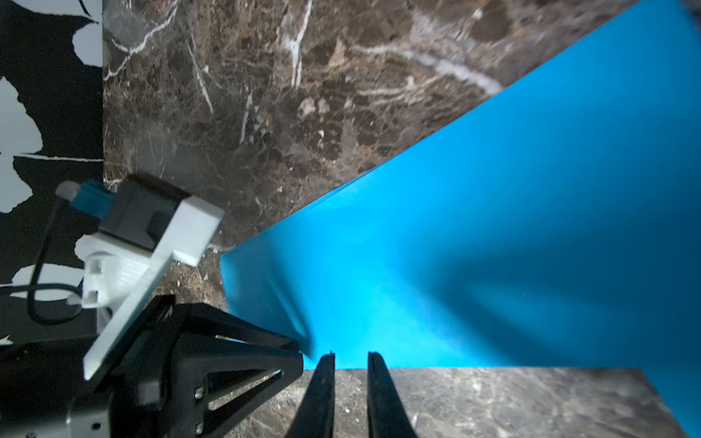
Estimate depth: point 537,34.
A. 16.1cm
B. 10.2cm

B. 10.2cm

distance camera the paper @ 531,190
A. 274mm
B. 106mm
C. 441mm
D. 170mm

B. 106mm

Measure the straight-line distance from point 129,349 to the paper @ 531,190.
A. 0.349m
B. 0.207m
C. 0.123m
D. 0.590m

B. 0.207m

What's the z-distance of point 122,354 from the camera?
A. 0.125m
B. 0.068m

A. 0.125m

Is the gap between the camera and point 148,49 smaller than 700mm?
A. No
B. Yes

B. Yes

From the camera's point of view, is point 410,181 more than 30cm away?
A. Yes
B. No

B. No

